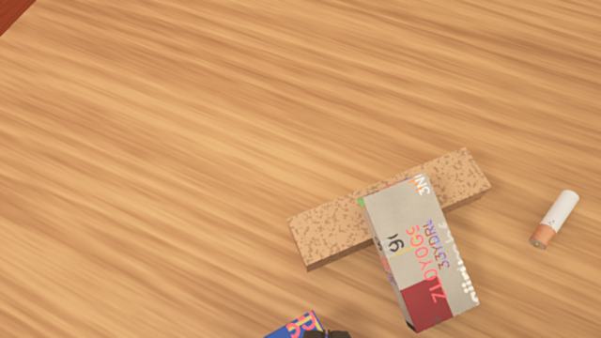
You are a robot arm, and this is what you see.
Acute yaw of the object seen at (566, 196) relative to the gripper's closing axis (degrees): 49°
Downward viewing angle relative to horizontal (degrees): 65°
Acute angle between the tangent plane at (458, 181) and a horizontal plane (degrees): 0°
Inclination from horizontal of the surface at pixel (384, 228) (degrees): 22°
